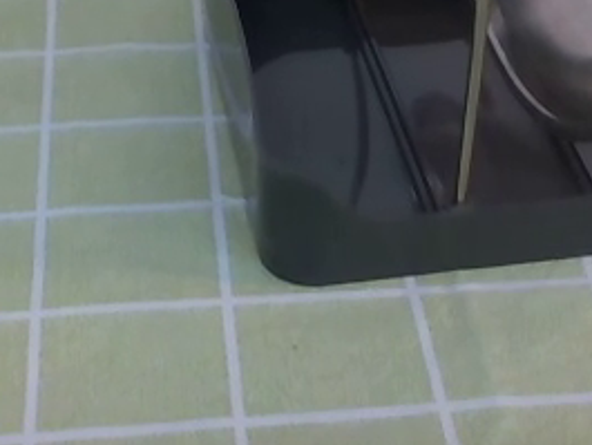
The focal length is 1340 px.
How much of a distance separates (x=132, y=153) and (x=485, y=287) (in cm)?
11.6

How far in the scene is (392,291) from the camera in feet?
1.186

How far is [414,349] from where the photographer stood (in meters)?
0.345

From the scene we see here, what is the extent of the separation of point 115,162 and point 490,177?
0.367 ft

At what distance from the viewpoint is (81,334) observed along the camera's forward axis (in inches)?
13.68

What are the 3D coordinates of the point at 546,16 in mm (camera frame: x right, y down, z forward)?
(68, -56, 368)

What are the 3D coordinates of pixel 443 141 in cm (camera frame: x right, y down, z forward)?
(4.5, -2.5, 41.3)

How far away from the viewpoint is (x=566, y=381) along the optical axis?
13.28 inches

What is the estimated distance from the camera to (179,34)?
0.458m

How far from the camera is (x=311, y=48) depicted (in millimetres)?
452

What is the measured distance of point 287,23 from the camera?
46.0 cm

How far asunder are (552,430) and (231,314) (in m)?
0.088

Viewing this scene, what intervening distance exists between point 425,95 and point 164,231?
0.343 ft

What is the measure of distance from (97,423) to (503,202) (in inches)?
4.73

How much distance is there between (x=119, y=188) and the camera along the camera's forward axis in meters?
0.394

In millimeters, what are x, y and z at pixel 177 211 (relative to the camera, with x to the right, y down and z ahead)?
(-34, -3, 386)

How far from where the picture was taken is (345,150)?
0.410 meters

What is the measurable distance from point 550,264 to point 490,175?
0.135ft

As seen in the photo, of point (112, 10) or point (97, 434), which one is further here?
point (112, 10)
